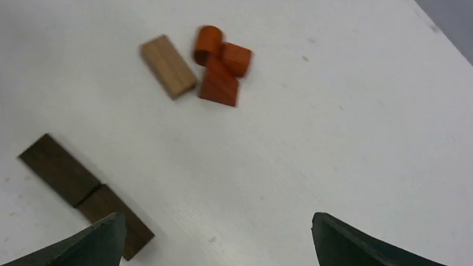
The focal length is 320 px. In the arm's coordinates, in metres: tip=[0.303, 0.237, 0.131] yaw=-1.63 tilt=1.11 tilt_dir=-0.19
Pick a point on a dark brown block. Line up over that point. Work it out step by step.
Dark brown block: pixel (52, 163)
Where the gripper would land: (182, 227)
Gap right in the picture ≈ -0.104 m
Gap up in the picture ≈ 0.043 m
Picture right, in the arm's axes = (cos(yaw), sin(yaw)) = (cos(-1.63), sin(-1.63)) = (-0.059, -0.998)
Picture up, in the arm's axes = (-sin(yaw), cos(yaw)) = (0.998, -0.059)
Move = gap right · picture right + gap up · picture up = -0.104 · (-0.059, -0.998) + 0.043 · (0.998, -0.059) = (0.049, 0.101) m
New position = tip + move = (0.303, 0.237) + (0.049, 0.101) = (0.352, 0.338) m
Distance to move = √(0.049² + 0.101²) = 0.112 m
Lined up before the move (within 0.02 m)? 0.112 ≥ 0.02, so no
